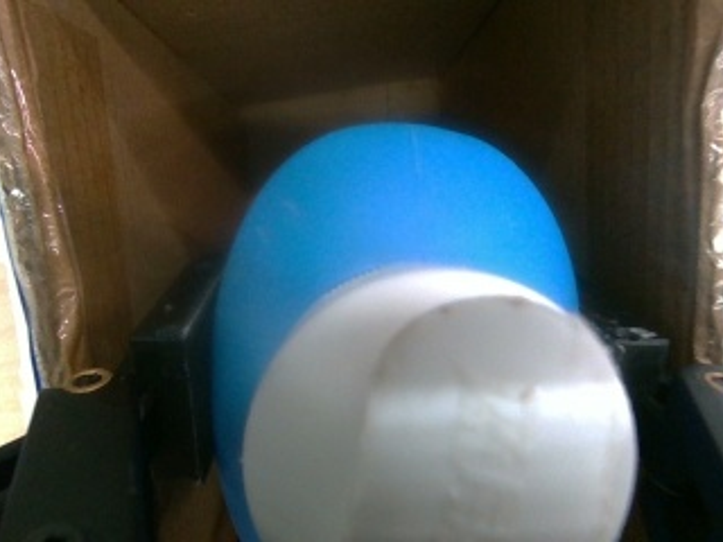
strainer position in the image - no strainer in view
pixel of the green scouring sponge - no green scouring sponge in this image
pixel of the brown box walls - column 127, row 125
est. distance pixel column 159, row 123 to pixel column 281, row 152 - 10.6 cm
